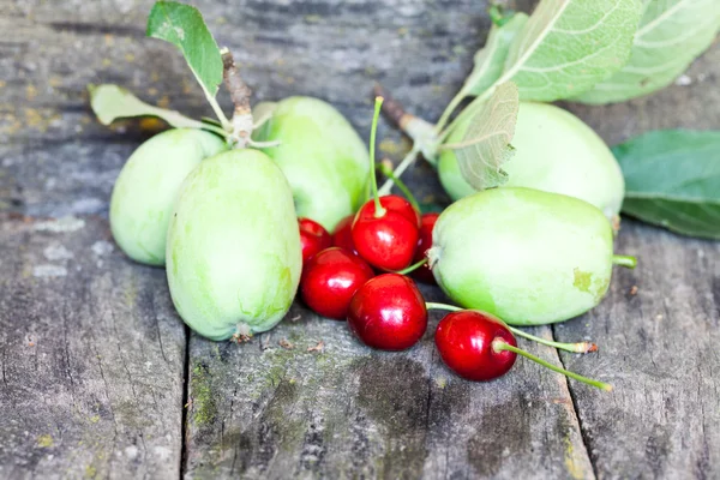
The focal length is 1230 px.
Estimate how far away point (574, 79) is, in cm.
34.9
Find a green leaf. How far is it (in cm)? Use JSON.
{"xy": [132, 107], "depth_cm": 35.2}
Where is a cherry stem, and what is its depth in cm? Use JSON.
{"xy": [528, 336], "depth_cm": 31.0}
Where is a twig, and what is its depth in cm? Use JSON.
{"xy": [238, 101], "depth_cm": 33.5}
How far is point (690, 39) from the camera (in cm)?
35.8
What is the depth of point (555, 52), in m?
0.346
